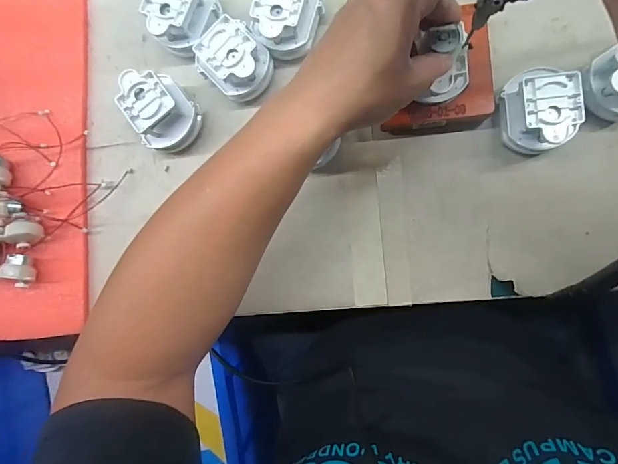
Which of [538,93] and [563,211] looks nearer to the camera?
[538,93]

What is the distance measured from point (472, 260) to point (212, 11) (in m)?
0.342

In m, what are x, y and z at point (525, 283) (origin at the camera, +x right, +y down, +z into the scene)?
(0.199, 0.047, 0.343)

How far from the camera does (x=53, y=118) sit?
41.1 cm

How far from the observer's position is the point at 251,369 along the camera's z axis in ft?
1.947

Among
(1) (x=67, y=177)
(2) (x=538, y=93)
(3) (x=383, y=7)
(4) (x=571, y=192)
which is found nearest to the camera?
(3) (x=383, y=7)

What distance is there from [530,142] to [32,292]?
509 mm

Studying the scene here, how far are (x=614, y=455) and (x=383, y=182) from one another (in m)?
0.255

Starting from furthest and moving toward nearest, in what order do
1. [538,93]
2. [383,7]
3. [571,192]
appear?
[571,192], [538,93], [383,7]

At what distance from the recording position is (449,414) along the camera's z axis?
0.277 meters

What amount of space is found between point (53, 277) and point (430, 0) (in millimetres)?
434

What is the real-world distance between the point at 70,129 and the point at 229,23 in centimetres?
20.3

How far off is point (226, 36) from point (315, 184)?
15.3 centimetres

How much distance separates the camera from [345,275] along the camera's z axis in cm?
37.2

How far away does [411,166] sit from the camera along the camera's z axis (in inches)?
14.32

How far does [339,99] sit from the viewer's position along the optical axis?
23.4cm

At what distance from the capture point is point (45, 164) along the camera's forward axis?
41.2 centimetres

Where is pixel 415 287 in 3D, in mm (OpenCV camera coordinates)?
(103, 52, 362)

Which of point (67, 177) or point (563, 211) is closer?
point (563, 211)

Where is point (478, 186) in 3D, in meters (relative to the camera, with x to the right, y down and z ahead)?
(0.160, -0.043, 0.354)

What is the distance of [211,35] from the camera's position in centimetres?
34.9

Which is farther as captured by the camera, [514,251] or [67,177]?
[67,177]

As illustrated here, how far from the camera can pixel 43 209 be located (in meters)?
0.403
